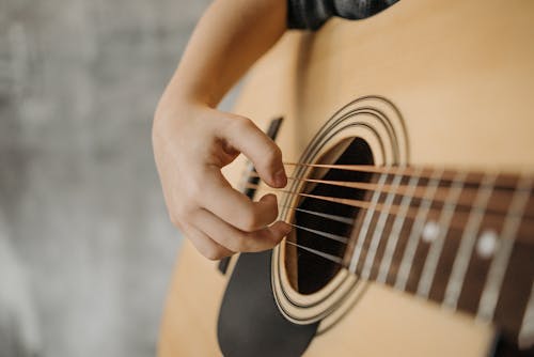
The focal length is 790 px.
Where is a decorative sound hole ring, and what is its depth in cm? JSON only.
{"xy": [325, 148], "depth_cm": 48.1}
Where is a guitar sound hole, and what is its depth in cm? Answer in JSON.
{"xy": [304, 260], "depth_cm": 47.9}
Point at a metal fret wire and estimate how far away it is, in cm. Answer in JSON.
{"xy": [468, 243], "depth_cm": 33.4}
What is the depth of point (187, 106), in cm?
51.1
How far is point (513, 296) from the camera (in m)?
0.316
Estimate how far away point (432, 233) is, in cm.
35.0
